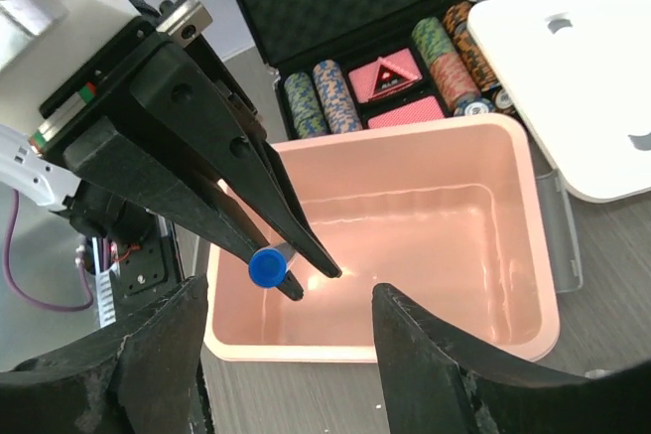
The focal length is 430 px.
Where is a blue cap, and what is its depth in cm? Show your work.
Location: (267, 265)
Endpoints: (267, 248), (267, 287)
Size in pixels = 287 - 248 = 39 px
True size ~ 1.4 cm
Distance from the camera = focal length * true size / size in pixels = 430 * 1.4 / 39 = 15.4 cm
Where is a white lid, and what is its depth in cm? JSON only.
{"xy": [608, 79], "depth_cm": 48.1}
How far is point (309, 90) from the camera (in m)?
0.588
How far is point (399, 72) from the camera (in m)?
0.579
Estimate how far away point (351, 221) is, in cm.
53.6
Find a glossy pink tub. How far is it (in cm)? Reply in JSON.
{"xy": [419, 193], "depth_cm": 48.7}
